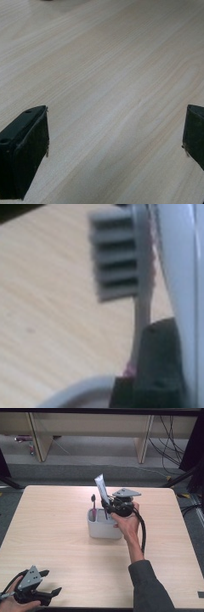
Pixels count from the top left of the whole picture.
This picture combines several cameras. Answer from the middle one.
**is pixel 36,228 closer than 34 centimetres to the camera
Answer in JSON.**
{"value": false}

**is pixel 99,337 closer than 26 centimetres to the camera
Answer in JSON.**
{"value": false}

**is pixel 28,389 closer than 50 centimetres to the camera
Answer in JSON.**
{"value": true}

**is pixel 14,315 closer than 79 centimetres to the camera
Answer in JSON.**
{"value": true}

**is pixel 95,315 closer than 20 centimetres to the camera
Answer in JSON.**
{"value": false}

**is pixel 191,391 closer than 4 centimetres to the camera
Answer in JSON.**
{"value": false}

